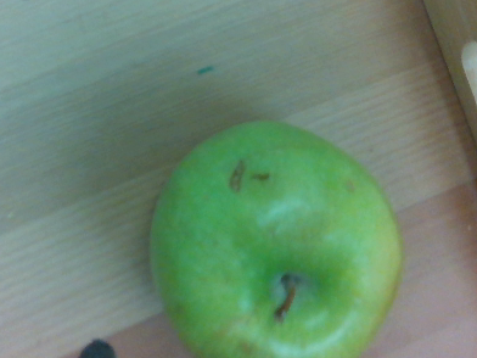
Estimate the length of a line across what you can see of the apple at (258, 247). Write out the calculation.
True size ≈ 6.1 cm
Edge pixels: (164, 188), (380, 325)
Size in pixels = √((380 − 164)² + (325 − 188)²) = 256 px
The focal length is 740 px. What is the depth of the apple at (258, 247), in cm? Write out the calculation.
Distance = focal length × true size / size in pixels = 740 × 6.1 / 256 = 17.6 cm
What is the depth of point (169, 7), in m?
0.230
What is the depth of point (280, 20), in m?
0.233
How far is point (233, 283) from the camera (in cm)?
17.4
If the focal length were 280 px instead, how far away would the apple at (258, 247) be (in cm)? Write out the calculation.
Distance = focal length × true size / size in pixels = 280 × 6.1 / 256 = 6.7 cm
